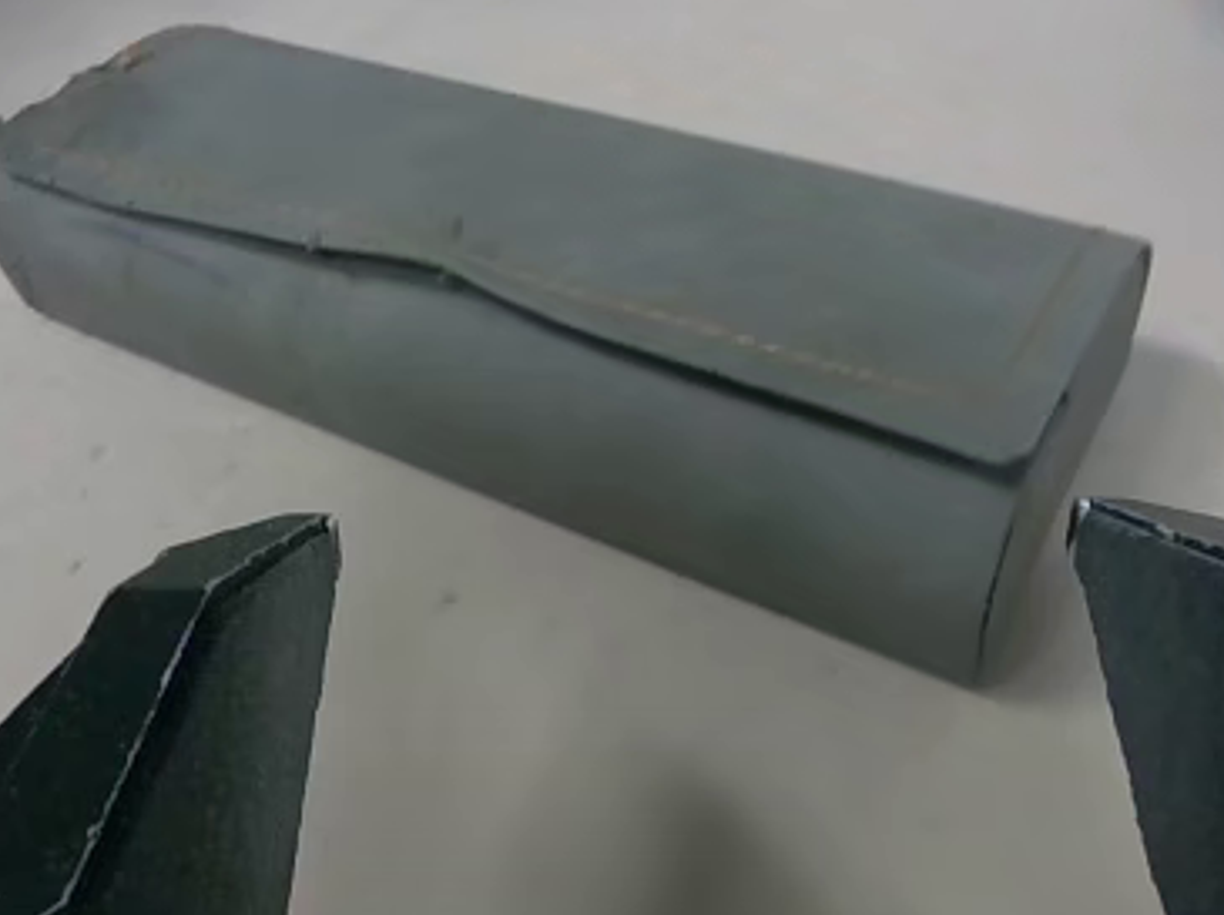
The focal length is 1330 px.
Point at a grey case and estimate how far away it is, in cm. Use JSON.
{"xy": [813, 383], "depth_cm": 13.1}
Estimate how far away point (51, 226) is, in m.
0.185
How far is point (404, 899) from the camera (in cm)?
12.7
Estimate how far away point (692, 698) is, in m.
0.141
